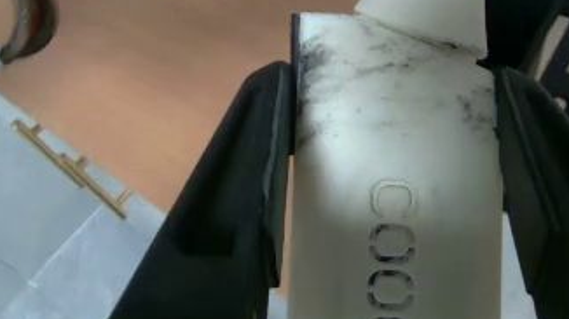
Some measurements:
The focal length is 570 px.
[request] Give me the direct distance from the spot at pixel x=16, y=81 to the spot at pixel x=105, y=272. Report lengths in mm. Leave out the unit.
[reply] 876
[request] For this image, determine the depth of the spot at pixel x=527, y=32. Report lengths in mm. Leave out the unit.
[reply] 271
[request] Is the spot at pixel x=16, y=81 in excess of 1000 millimetres from the lens? True or false?
[reply] False
[request] what depth is the spot at pixel x=409, y=86 at
Report lengths in mm. Leave out the unit.
[reply] 122
[request] Relative to the camera, is the spot at pixel x=20, y=86 nearer than the spot at pixel x=13, y=251? True or false?
[reply] True
[request] Along the viewing direction, how far away is the spot at pixel x=105, y=272 in mm? Leave out the unit.
[reply] 1433
[request] More than 1000 millimetres between the camera and the spot at pixel x=93, y=58? True or false?
[reply] False
[request] Measure the spot at pixel x=527, y=32 to the spot at pixel x=93, y=58, straight line. Report lengths in mm. Leave out the unit.
[reply] 493
